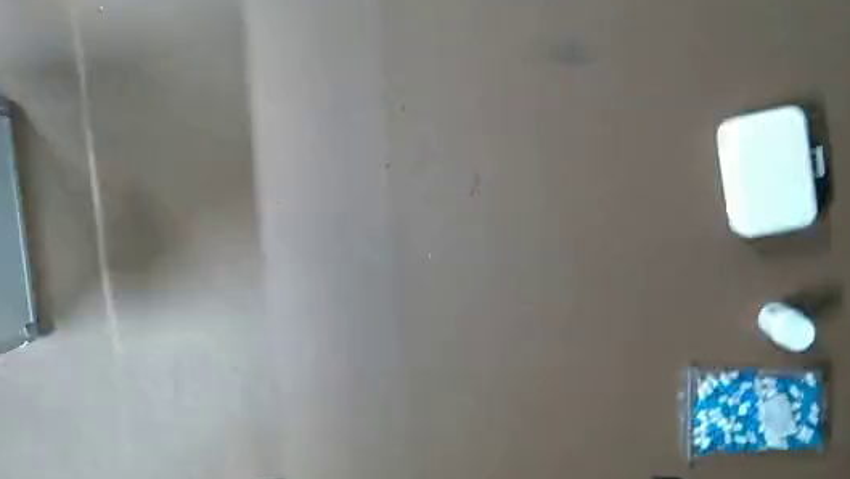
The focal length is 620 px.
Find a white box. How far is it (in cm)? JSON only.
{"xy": [765, 172], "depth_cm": 55.4}
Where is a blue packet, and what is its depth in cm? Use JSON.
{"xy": [759, 410], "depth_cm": 61.5}
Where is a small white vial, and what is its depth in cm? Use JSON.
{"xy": [786, 323], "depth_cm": 56.8}
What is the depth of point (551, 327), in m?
0.617
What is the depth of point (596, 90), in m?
0.579
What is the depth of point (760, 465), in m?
0.632
